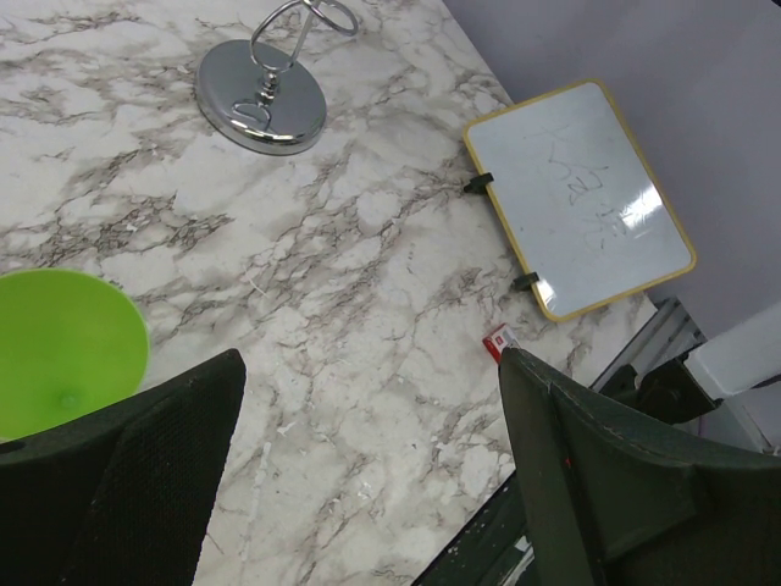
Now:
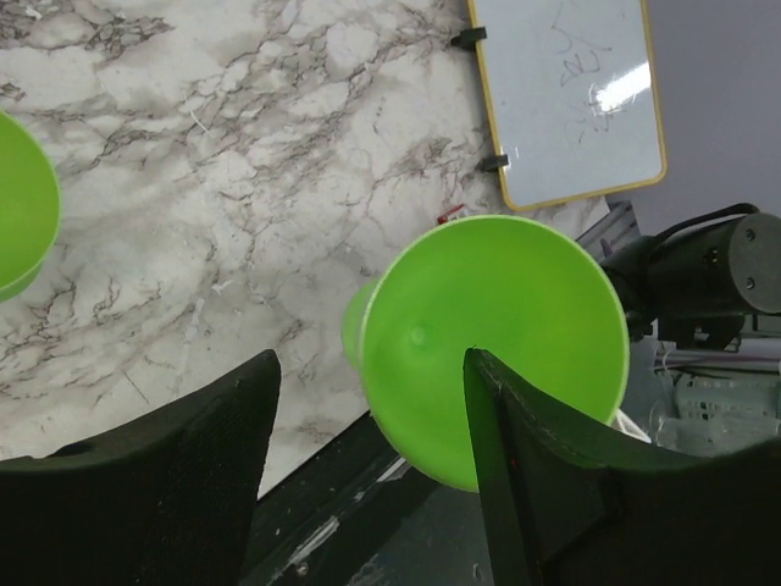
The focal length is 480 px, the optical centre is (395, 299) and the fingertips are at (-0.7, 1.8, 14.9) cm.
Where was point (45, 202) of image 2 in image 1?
[137, 352]
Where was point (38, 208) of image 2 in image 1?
[131, 360]
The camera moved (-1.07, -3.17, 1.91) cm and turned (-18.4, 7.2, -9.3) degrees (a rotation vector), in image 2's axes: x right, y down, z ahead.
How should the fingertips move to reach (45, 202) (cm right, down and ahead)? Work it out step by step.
In image 1: (137, 352)
Lens distortion: small
With the camera's turn undone = (137, 352) rotated by (18.4, -7.2, 9.3) degrees = (50, 141)
Shift in y = 141 - 202 = -61 px
Pixels from centre = 141 - 299 = -158 px
Depth = (focal length * move down - pixels from centre * move ahead) / shift = (480 * (-3.17) - (-158) * 1.91) / (-61) = (-1521.6 - (-301.78)) / (-61) = -1219.82 / (-61) = 20.0 cm
Right of the camera: about -14.8 cm
Down from the camera: about -4.1 cm
Offset = (right, down, depth) - fingertips = (-14.8, -4.1, 20.0) - (-0.7, 1.8, 14.9) = (-14.1, -5.9, 5.1) cm
Between the fingers? no
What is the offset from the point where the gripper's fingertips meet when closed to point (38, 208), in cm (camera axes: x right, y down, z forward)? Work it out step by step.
In image 1: (131, 360)
Lens distortion: small
With the camera's turn undone = (131, 360) rotated by (18.4, -7.2, 9.3) degrees = (43, 149)
Shift in y = 149 - 208 = -59 px
Pixels from centre = 149 - 299 = -150 px
Depth = (focal length * move down - pixels from centre * move ahead) / shift = (480 * (-3.17) - (-150) * 1.91) / (-59) = (-1521.6 - (-286.5)) / (-59) = -1235.1 / (-59) = 20.9 cm
Right of the camera: about -15.8 cm
Down from the camera: about -4.0 cm
Offset = (right, down, depth) - fingertips = (-15.8, -4.0, 20.9) - (-0.7, 1.8, 14.9) = (-15.1, -5.8, 6.0) cm
Between the fingers? no
